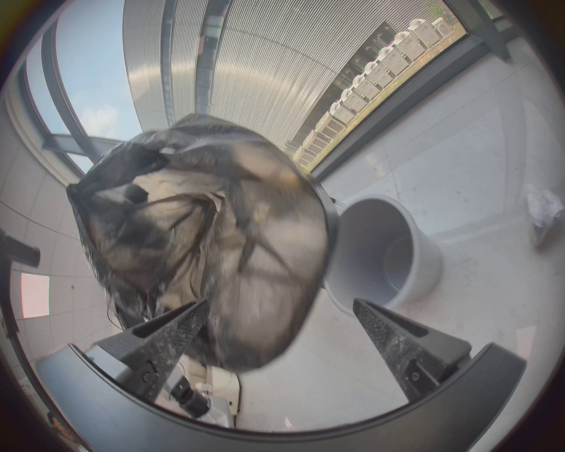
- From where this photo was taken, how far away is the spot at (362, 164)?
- Approximately 60.1 cm.
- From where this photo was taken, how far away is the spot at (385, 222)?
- Approximately 30.6 cm.
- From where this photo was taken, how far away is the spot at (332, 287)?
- Approximately 30.6 cm.
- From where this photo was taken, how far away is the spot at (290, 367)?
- Approximately 66.4 cm.
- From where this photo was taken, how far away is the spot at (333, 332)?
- Approximately 51.6 cm.
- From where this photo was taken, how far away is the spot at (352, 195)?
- Approximately 62.8 cm.
